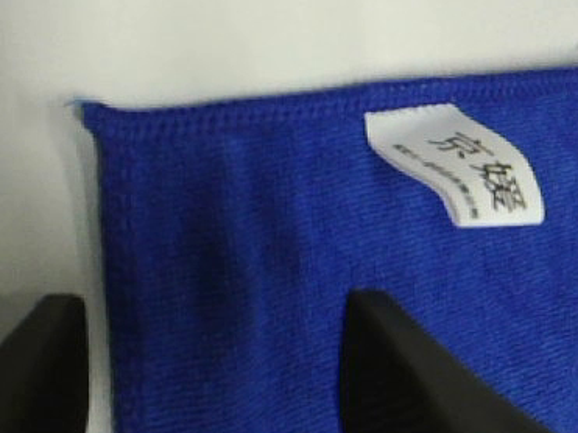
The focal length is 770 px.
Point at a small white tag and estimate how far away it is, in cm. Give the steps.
Pixel: (466, 162)
Endpoints: (402, 109), (526, 223)
Span in pixels = √((526 - 402)² + (223 - 109)²) = 168 px
Actual span ≈ 3.4 cm
Distance from the camera = focal length × actual span / span in pixels = 770 × 3.4 / 168 = 15.6 cm
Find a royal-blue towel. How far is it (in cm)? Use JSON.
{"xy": [251, 209], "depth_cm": 14.4}
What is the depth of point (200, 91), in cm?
14.1
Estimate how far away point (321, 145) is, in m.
0.152
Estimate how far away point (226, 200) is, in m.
0.141
